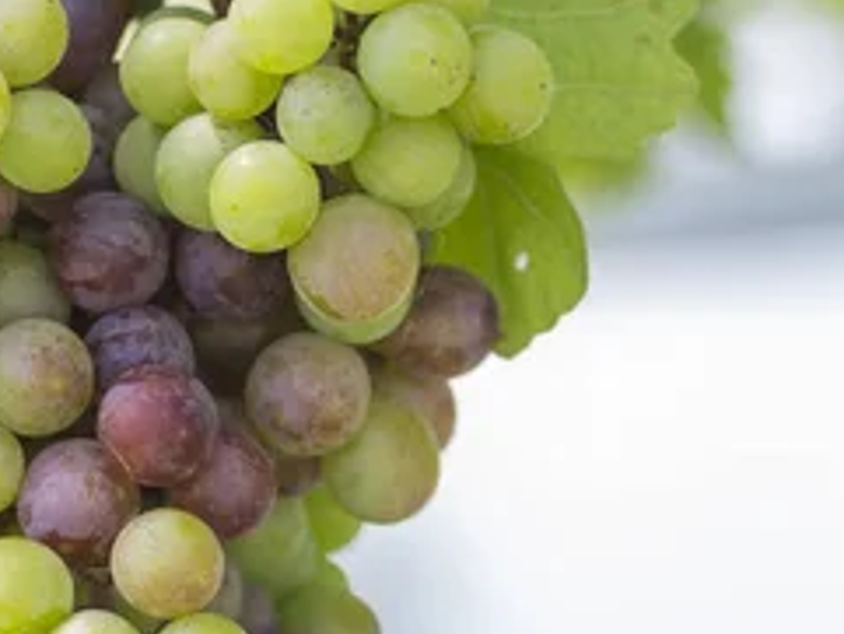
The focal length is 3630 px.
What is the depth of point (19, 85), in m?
0.516
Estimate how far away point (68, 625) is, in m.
0.503
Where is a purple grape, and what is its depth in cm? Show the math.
Position in the image: (75, 502)
Opposite edges: (64, 443), (89, 565)
Span in pixels = √((89 - 64)² + (565 - 443)²) = 125 px
Physical span ≈ 1.7 cm
Depth = focal length · physical span / span in pixels = 3630 · 1.7 / 125 = 49.4 cm
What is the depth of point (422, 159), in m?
0.508
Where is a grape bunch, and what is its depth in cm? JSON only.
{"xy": [155, 369], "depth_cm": 50.4}
